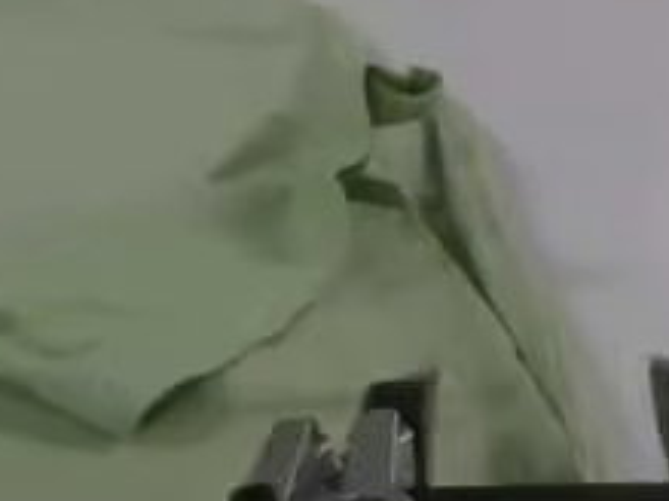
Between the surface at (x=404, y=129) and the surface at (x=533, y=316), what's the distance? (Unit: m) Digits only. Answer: 0.114
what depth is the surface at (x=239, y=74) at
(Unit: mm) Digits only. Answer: 418
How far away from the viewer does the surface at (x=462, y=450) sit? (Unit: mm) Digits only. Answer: 257
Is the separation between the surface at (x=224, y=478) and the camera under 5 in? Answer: no
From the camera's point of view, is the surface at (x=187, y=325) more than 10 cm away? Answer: yes
